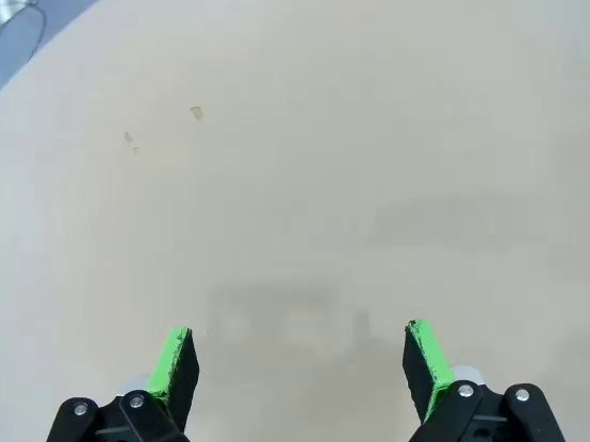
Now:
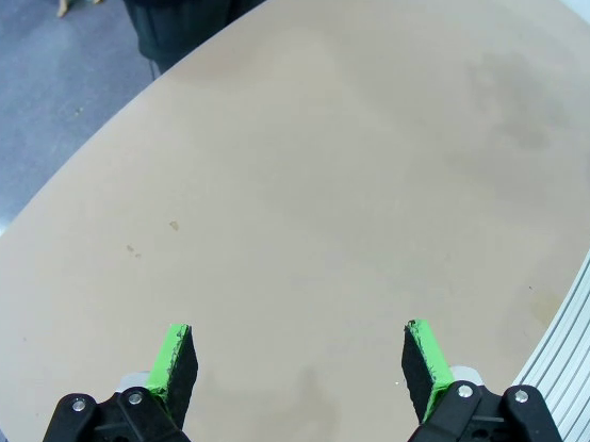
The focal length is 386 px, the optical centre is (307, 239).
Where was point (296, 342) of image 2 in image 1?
[343, 335]
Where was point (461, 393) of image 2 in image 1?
on the gripper
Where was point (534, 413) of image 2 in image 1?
on the gripper
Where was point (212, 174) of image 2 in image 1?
[269, 46]
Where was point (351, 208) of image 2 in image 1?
[476, 143]
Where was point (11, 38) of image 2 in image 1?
out of view
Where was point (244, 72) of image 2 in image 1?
out of view
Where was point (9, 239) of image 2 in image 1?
out of view
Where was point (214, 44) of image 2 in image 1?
out of view
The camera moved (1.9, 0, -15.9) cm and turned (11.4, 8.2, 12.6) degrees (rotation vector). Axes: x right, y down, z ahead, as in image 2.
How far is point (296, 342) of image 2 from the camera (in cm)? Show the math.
In image 1: (343, 335)
Lens distortion: small
Without the rotation = (343, 335) rotated by (-11.4, -8.2, -12.6) degrees = (319, 415)
Parallax in y = 415 − 342 = 73 px
Pixels from centre = 415 − 239 = 176 px
Depth = (focal length × move down − pixels from centre × move ahead) / parallax = (386 × 0 − 176 × (-15.9)) / 73 = (0 − (-2798.4)) / 73 = 2798.4 / 73 = 38.3 cm
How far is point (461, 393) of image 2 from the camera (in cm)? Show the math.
In image 1: it moves with the camera, so can't triangulate
Depth by eye ≈ 9.4 cm
